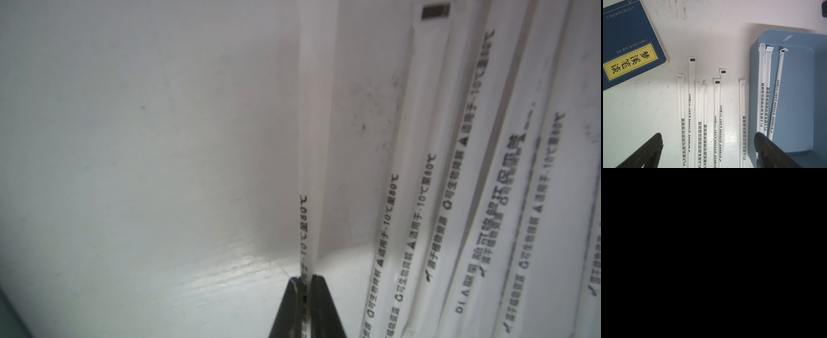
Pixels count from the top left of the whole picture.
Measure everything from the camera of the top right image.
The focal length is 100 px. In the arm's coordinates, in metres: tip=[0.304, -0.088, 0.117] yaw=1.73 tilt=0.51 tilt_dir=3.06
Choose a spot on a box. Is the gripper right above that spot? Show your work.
Box: pixel (797, 102)
Spot straight below the gripper: (704, 110)
Error right in the image: about 0.221 m
Error up in the image: about 0.010 m
Image right, in the arm's axes = (cos(yaw), sin(yaw)) = (cos(1.73), sin(1.73)) = (-0.159, 0.987)
Image up, in the arm's axes = (-sin(yaw), cos(yaw)) = (-0.987, -0.159)
Move = error right * image right + error up * image up = 0.221 * (-0.159, 0.987) + 0.010 * (-0.987, -0.159) = (-0.045, 0.217) m
Target = tip + move = (0.304, -0.088) + (-0.045, 0.217) = (0.259, 0.129) m
Distance to move = sqrt((-0.045)^2 + 0.217^2) = 0.222 m
Lined up (within 0.02 m)? 0.222 >= 0.02, so no
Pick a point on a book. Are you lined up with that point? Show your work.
Book: pixel (613, 37)
Spot straight below the gripper: (704, 110)
Error right in the image: about -0.167 m
Error up in the image: about 0.132 m
Image right, in the arm's axes = (cos(yaw), sin(yaw)) = (cos(1.73), sin(1.73)) = (-0.159, 0.987)
Image up, in the arm's axes = (-sin(yaw), cos(yaw)) = (-0.987, -0.159)
Move = error right * image right + error up * image up = -0.167 * (-0.159, 0.987) + 0.132 * (-0.987, -0.159) = (-0.104, -0.186) m
Target = tip + move = (0.304, -0.088) + (-0.104, -0.186) = (0.200, -0.274) m
Distance to move = sqrt((-0.104)^2 + (-0.186)^2) = 0.213 m
Lined up (within 0.02 m)? 0.213 >= 0.02, so no
